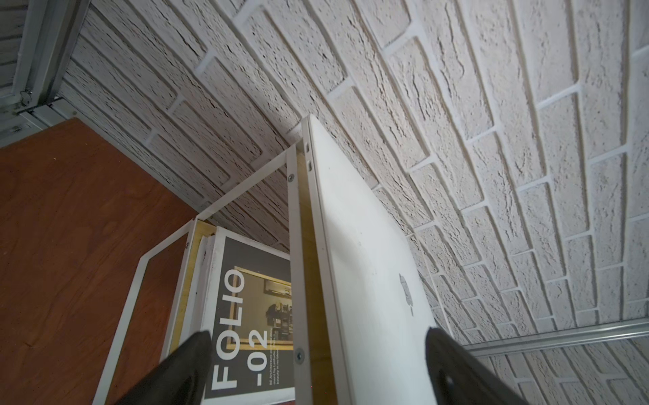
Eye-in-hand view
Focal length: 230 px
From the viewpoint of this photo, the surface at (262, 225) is 0.53 meters away.
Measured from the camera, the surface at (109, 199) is 0.37 meters away.
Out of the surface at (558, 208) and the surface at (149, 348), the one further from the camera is the surface at (558, 208).
